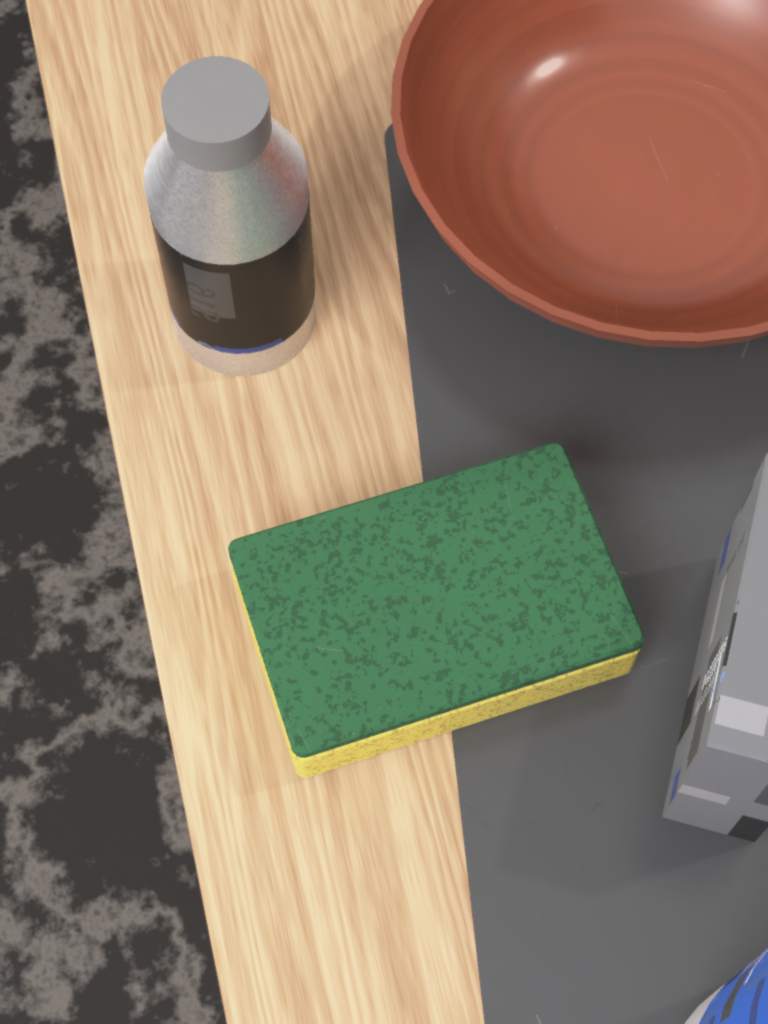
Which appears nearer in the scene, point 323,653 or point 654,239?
point 323,653

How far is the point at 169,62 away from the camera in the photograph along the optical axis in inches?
23.90

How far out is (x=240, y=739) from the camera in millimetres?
501

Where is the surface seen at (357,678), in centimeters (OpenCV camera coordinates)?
(-0.8, 4.8, 48.0)

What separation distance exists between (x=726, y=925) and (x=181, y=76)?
0.286m

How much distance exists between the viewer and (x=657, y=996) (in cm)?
47.0

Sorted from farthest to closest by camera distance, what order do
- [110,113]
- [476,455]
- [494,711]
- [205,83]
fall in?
1. [110,113]
2. [476,455]
3. [494,711]
4. [205,83]

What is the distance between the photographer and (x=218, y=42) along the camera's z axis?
0.611 meters

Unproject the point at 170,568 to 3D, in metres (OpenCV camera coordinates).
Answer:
(-0.067, 0.018, 0.524)

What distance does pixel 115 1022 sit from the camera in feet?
4.418

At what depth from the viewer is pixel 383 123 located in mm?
596

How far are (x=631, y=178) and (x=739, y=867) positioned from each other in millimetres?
241

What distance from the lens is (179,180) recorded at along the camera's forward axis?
0.473 metres

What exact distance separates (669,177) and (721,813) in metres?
0.231

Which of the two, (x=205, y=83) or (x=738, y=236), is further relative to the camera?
(x=738, y=236)

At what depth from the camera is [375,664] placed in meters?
0.481

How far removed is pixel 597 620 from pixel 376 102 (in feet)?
0.728
